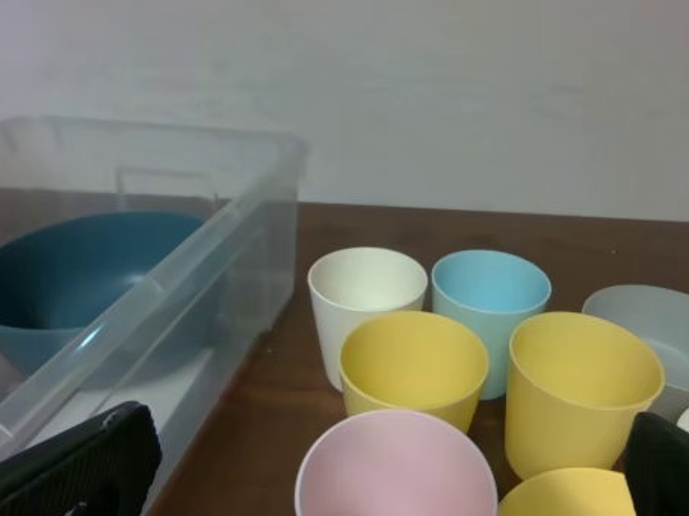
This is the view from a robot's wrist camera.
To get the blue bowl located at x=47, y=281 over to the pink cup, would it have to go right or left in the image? Right
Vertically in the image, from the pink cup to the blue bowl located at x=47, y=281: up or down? Up
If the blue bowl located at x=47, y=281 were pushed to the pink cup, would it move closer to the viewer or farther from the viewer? Closer
